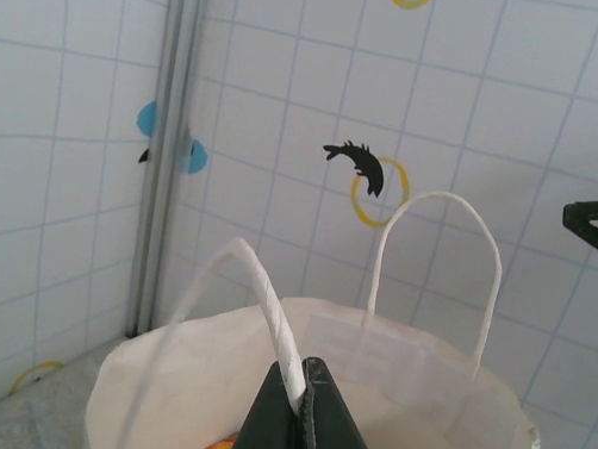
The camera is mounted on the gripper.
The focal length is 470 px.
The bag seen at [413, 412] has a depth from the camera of 11.4 inches.
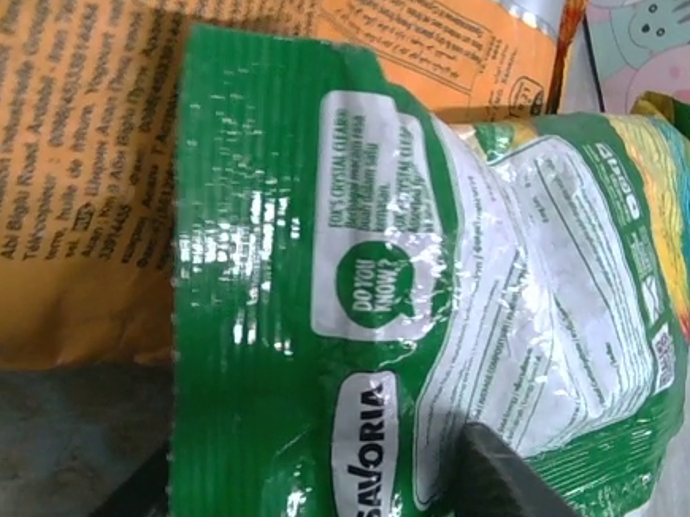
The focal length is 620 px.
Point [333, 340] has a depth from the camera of 2.7 inches.
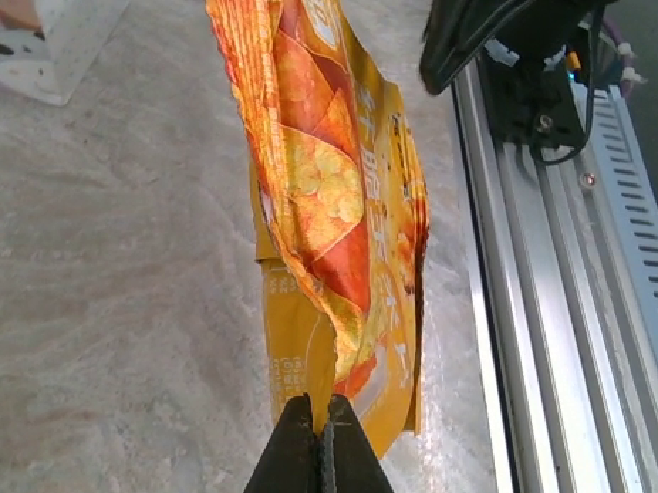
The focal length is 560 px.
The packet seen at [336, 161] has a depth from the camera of 3.9 inches.
